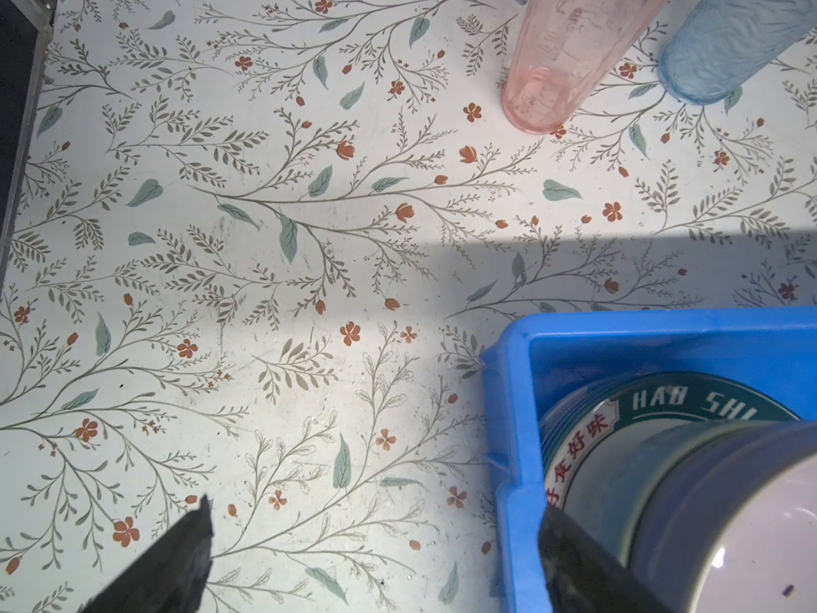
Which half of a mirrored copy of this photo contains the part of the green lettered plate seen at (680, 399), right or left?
left
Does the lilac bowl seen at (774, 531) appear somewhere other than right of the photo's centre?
no
